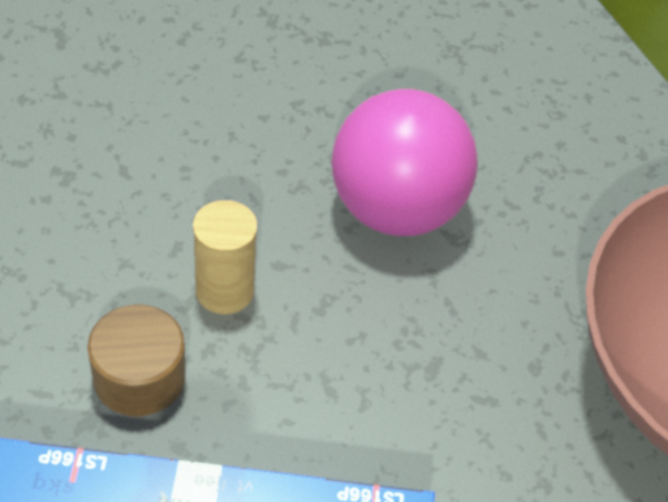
[request] Does pixel (121, 485) appear deeper in the image than pixel (569, 167)?
[reply] Nope.
[request] Which is further into the scene, pixel (469, 119) or the ball seen at (404, 162)?
[reply] pixel (469, 119)
[request] So how far away from us is pixel (651, 108) in this picture (inches)?
[reply] 25.4
